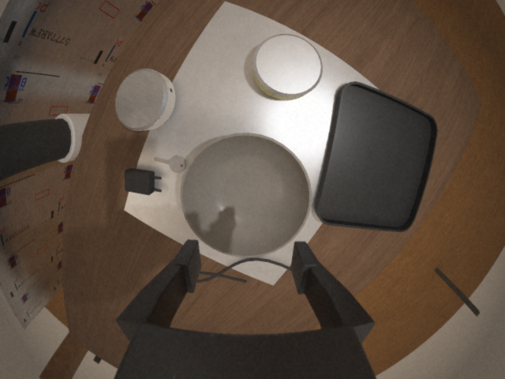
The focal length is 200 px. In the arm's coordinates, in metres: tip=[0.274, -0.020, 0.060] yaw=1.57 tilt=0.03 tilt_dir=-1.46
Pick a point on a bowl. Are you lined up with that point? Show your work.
Bowl: pixel (245, 195)
Going straight down, the gripper lands at: (250, 189)
Error right in the image ≈ -0.007 m
Error up in the image ≈ -0.009 m
Image right, in the arm's axes = (cos(yaw), sin(yaw)) = (cos(1.57), sin(1.57)) = (0.001, 1.000)
Image up, in the arm's axes = (-sin(yaw), cos(yaw)) = (-1.000, 0.001)
Move = error right · image right + error up · image up = -0.007 · (0.001, 1.000) + (-0.009) · (-1.000, 0.001) = (0.009, -0.007) m
New position = tip + move = (0.274, -0.020) + (0.009, -0.007) = (0.283, -0.027) m
Distance to move = √(0.009² + (-0.007)²) = 0.011 m
Lined up (within 0.02 m)? 0.011 < 0.02, so yes
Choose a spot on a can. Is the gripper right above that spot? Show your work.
Can: pixel (286, 66)
Going straight down, the gripper lands at: (250, 189)
Error right in the image ≈ 0.040 m
Error up in the image ≈ 0.159 m
Image right, in the arm's axes = (cos(yaw), sin(yaw)) = (cos(1.57), sin(1.57)) = (0.001, 1.000)
Image up, in the arm's axes = (-sin(yaw), cos(yaw)) = (-1.000, 0.001)
Move = error right · image right + error up · image up = 0.040 · (0.001, 1.000) + 0.159 · (-1.000, 0.001) = (-0.159, 0.040) m
New position = tip + move = (0.274, -0.020) + (-0.159, 0.040) = (0.115, 0.020) m
Distance to move = √((-0.159)² + 0.040²) = 0.164 m
Lined up (within 0.02 m)? 0.164 ≥ 0.02, so no
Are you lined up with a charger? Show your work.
Charger: pixel (140, 181)
Going straight down, the gripper lands at: (250, 189)
Error right in the image ≈ -0.158 m
Error up in the image ≈ 0.013 m
Image right, in the arm's axes = (cos(yaw), sin(yaw)) = (cos(1.57), sin(1.57)) = (0.001, 1.000)
Image up, in the arm's axes = (-sin(yaw), cos(yaw)) = (-1.000, 0.001)
Move = error right · image right + error up · image up = -0.158 · (0.001, 1.000) + 0.013 · (-1.000, 0.001) = (-0.013, -0.158) m
New position = tip + move = (0.274, -0.020) + (-0.013, -0.158) = (0.261, -0.178) m
Distance to move = √((-0.013)² + (-0.158)²) = 0.159 m
Lined up (within 0.02 m)? 0.159 ≥ 0.02, so no
